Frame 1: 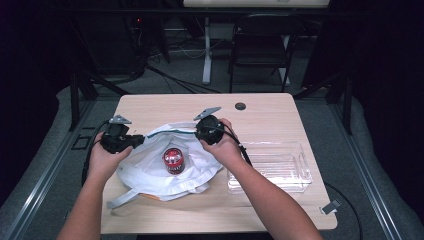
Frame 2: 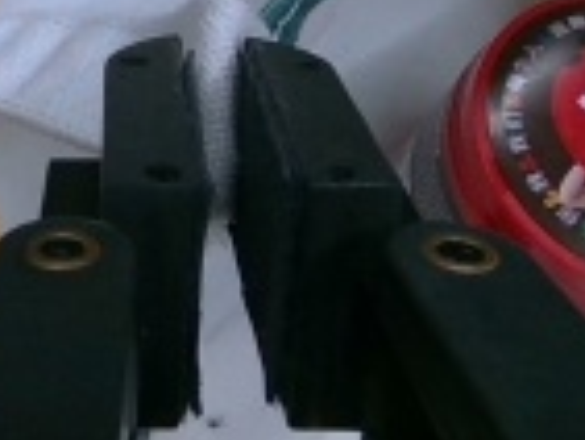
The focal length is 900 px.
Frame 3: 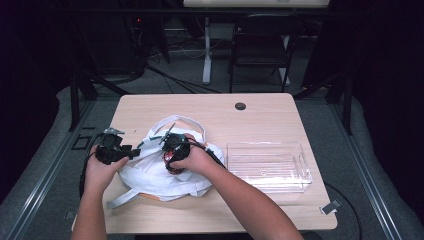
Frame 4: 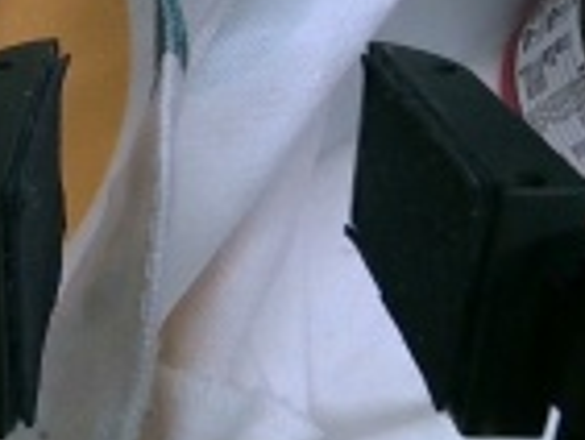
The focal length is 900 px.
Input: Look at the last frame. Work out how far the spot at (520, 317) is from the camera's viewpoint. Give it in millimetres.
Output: 85
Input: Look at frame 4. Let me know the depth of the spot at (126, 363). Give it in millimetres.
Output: 89
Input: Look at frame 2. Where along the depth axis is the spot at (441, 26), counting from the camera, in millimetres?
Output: 269
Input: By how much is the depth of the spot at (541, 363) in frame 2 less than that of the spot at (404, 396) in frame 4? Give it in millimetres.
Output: 127
